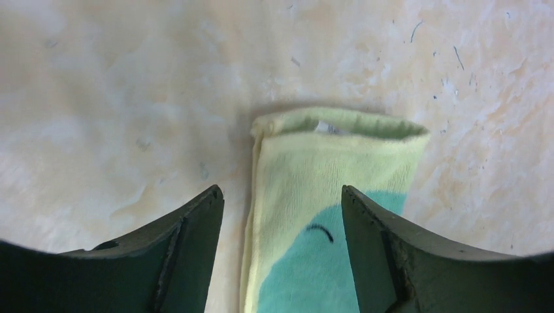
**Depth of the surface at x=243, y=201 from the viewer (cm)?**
That's 19.1 cm.

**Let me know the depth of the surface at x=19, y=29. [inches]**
I'd say 5.1 in.

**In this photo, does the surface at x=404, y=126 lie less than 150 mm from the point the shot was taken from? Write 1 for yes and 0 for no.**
0

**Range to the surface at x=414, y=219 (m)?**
Depth: 0.261 m.

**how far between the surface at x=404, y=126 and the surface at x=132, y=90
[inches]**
7.5 in

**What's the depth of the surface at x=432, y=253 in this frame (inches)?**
It's 2.5 in away.

